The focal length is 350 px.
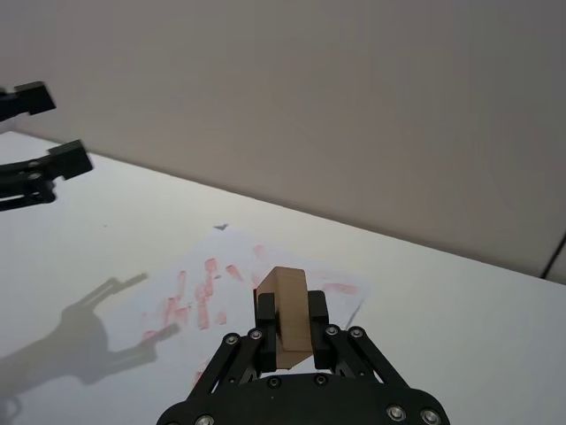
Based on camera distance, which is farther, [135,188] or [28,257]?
[135,188]

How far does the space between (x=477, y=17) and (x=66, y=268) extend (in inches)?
19.23

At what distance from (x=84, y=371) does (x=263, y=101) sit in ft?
1.164

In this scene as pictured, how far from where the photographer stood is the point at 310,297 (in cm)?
16.4

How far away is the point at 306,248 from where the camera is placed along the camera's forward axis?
0.411 meters

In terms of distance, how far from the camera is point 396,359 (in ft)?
1.023

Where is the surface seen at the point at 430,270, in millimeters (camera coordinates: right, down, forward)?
(164, 65, 390)

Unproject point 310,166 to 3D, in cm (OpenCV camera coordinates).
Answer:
(3.5, -6.1, 46.6)

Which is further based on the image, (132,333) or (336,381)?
(132,333)

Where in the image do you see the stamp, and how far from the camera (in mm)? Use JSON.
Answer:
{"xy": [286, 312], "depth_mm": 161}

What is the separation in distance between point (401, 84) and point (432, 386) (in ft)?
0.973

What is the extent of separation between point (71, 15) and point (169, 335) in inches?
19.16

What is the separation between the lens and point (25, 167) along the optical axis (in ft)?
0.666

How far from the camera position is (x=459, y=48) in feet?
1.099

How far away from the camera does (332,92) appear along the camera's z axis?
40.9 centimetres

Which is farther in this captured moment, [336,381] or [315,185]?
[315,185]

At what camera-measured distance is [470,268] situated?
394mm

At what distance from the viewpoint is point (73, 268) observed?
38.1 centimetres
